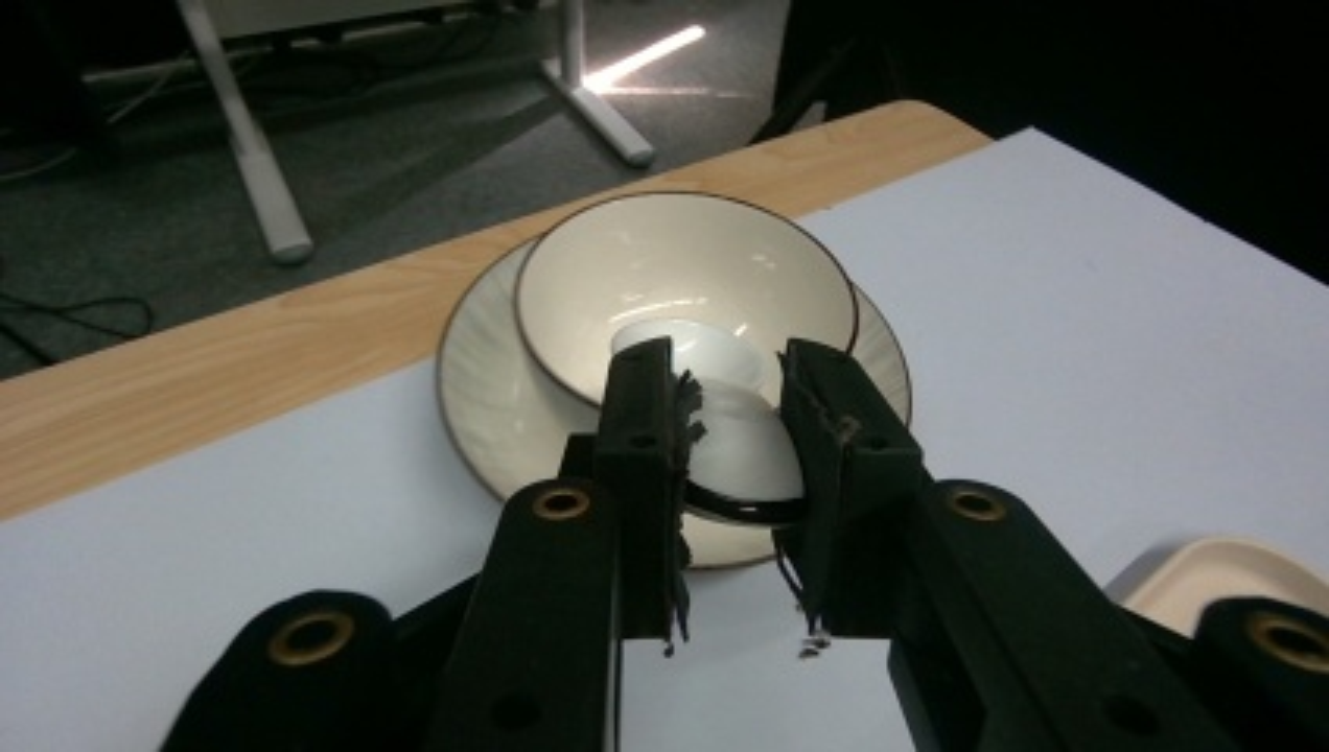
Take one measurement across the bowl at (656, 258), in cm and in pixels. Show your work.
Physical size ≈ 11.4 cm
Edge pixels: (515, 297), (854, 297)
Size in the image = 854 − 515 = 339 px
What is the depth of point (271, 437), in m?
0.263
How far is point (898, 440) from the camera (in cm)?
7.9
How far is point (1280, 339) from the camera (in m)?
0.346
